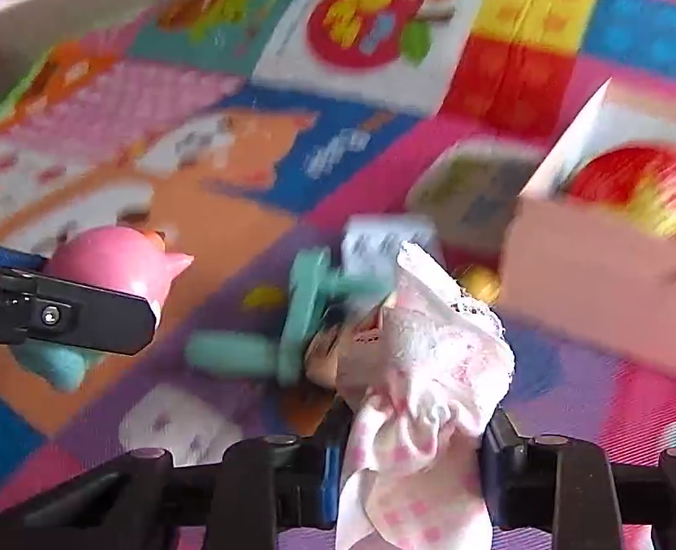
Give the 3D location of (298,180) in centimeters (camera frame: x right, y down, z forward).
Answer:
(-2.7, -6.3, 40.4)

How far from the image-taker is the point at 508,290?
287 millimetres

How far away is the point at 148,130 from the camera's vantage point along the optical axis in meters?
0.503

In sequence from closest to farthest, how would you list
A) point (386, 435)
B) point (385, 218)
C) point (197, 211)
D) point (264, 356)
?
point (386, 435) → point (264, 356) → point (385, 218) → point (197, 211)

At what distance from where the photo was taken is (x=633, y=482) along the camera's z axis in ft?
0.265

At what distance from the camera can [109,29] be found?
702mm

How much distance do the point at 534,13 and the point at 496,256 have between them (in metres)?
0.285

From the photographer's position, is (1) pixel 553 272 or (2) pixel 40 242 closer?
(1) pixel 553 272

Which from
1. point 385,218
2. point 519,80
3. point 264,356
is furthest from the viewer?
point 519,80

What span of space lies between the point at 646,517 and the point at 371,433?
56mm

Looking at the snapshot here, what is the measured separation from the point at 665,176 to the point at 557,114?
203mm

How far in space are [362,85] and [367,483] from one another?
1.526 feet

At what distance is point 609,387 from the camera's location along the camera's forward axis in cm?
25.4

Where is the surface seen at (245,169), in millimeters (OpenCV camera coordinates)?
(-66, -73, 418)

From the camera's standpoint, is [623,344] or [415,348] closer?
[415,348]

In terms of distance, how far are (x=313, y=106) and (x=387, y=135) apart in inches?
3.41

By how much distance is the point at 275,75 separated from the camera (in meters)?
0.570

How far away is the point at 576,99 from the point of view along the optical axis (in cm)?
45.8

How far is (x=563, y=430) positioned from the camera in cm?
23.6

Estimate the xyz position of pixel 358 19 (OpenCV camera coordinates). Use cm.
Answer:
(1.5, -24.7, 55.3)

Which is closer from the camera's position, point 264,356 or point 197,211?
point 264,356

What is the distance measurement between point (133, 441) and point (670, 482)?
0.212m

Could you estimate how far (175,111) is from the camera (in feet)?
1.779
